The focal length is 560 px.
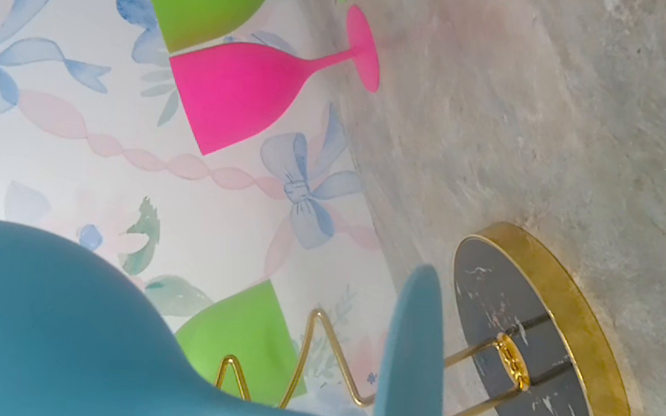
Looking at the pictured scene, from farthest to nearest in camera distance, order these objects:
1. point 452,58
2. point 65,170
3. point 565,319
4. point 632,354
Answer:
1. point 65,170
2. point 452,58
3. point 565,319
4. point 632,354

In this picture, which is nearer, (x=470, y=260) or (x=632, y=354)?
(x=632, y=354)

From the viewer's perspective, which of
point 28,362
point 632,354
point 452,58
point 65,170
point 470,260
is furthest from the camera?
point 65,170

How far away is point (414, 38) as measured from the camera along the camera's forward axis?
39.3 centimetres

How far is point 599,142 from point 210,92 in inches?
12.41

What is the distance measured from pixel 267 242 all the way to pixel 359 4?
0.33 m

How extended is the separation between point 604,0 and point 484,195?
0.17 meters

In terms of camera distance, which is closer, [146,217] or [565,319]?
[565,319]

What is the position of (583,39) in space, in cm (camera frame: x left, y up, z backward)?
(-10.3, 6.4, -22.2)

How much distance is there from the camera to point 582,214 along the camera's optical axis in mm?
262

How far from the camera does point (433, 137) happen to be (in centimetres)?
41.7

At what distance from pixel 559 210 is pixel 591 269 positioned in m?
0.03

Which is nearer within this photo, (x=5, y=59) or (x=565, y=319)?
(x=565, y=319)

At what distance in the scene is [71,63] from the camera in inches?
27.93

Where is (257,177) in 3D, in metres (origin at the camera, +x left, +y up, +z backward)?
(0.093, 0.036, -0.724)

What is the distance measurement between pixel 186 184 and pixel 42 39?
24.0 cm

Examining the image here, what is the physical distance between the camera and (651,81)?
0.639ft

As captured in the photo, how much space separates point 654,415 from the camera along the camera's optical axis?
25.6cm

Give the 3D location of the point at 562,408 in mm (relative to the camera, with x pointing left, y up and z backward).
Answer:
(-124, -101, -300)

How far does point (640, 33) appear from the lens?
0.19m

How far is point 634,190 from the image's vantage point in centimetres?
22.1

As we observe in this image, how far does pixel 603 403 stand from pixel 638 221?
97mm

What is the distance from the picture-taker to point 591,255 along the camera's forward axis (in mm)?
265
